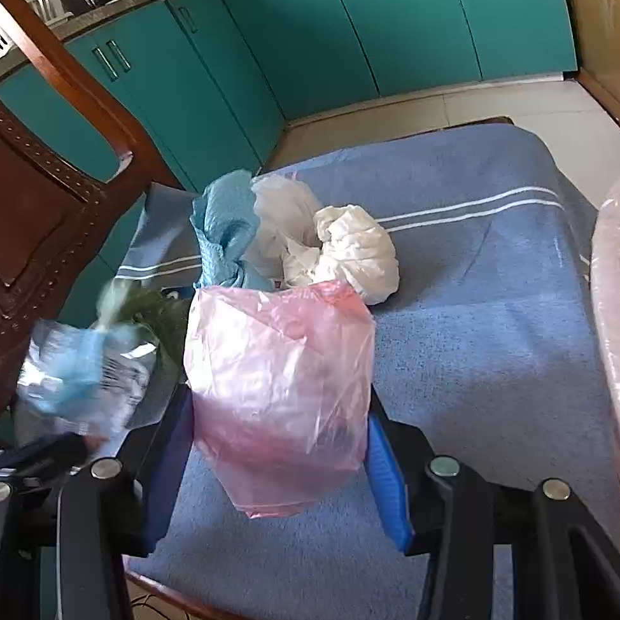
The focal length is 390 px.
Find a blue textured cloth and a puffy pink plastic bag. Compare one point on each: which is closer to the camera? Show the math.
Blue textured cloth: at (225, 221), depth: about 20.0 cm
Puffy pink plastic bag: at (277, 368), depth: about 10.3 cm
Depths: 10.3 < 20.0
Closer to the camera: puffy pink plastic bag
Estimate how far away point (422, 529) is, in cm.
6.2
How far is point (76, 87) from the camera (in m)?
0.365
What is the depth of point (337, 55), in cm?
128.2
